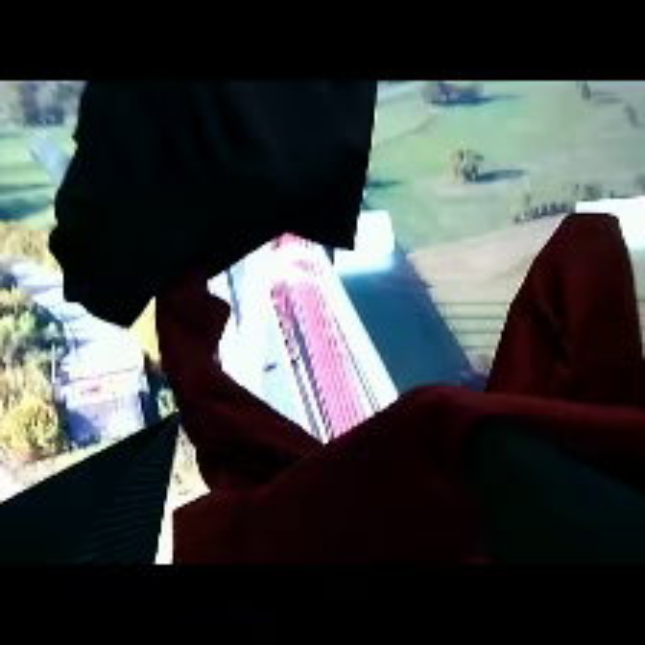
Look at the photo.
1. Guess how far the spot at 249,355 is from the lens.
Approximately 54.1 centimeters.
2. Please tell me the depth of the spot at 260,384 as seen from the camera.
Approximately 53.8 centimeters.
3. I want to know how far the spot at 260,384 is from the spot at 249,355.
Approximately 2.4 centimeters.
